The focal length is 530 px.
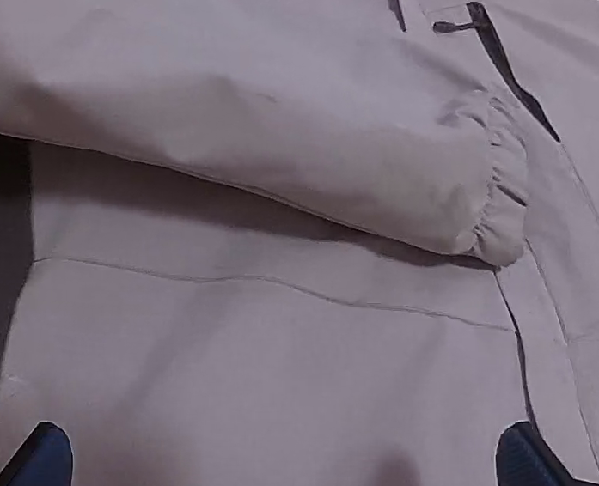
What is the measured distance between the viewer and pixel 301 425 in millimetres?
163

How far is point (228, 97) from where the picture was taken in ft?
0.585

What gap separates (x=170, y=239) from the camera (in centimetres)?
19.7

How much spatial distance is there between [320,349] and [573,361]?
0.104 meters

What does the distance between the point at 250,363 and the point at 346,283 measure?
0.158ft

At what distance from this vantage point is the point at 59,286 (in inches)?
7.09

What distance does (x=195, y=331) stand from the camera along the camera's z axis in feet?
0.583

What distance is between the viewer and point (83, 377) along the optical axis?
0.533 feet

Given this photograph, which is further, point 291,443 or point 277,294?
point 277,294

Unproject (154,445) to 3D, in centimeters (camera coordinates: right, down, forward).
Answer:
(-4.5, 6.2, 15.2)

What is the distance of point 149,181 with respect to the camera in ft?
0.686

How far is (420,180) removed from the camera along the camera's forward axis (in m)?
0.194

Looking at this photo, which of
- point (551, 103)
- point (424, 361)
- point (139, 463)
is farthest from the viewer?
point (551, 103)

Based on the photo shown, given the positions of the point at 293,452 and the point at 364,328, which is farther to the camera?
the point at 364,328

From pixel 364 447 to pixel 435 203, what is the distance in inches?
3.66

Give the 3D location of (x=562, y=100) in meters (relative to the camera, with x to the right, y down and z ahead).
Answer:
(0.158, -0.088, 0.286)

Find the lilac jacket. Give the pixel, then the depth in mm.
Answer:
[284, 339], 180 mm

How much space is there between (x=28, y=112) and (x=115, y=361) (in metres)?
0.091
